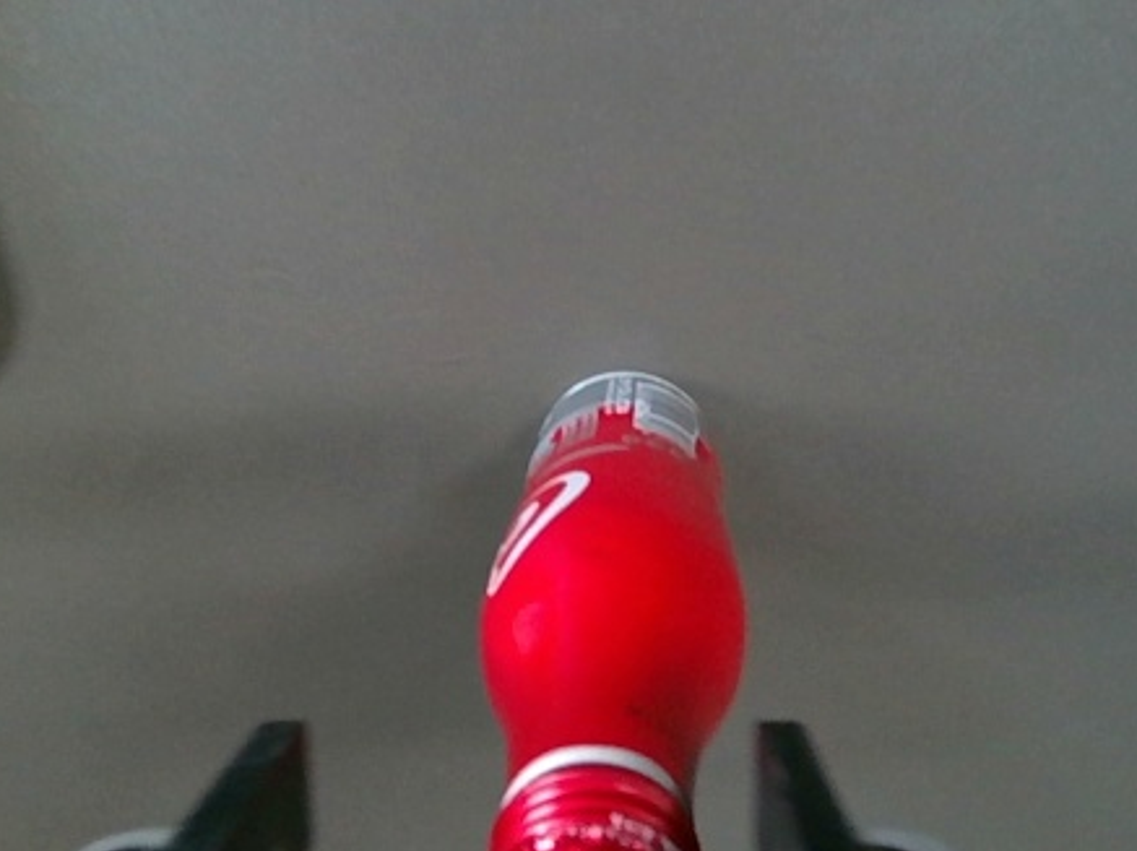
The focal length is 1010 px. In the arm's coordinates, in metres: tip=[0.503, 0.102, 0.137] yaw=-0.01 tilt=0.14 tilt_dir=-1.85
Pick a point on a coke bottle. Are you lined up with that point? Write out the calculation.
Coke bottle: pixel (612, 636)
Spot straight below the gripper: (518, 759)
Offset right in the picture ~ 0.015 m
Offset up in the picture ~ 0.017 m
Picture right, in the arm's axes = (cos(yaw), sin(yaw)) = (cos(-0.01), sin(-0.01)) = (1.000, -0.010)
Picture up, in the arm's axes = (-sin(yaw), cos(yaw)) = (0.010, 1.000)
Move = offset right * picture right + offset up * picture up = 0.015 * (1.000, -0.010) + 0.017 * (0.010, 1.000) = (0.015, 0.017) m
Target = tip + move = (0.503, 0.102) + (0.015, 0.017) = (0.518, 0.119) m
Distance to move = sqrt(0.015**2 + 0.017**2) = 0.023 m
Lined up (within 0.02 m)? 0.023 >= 0.02, so no
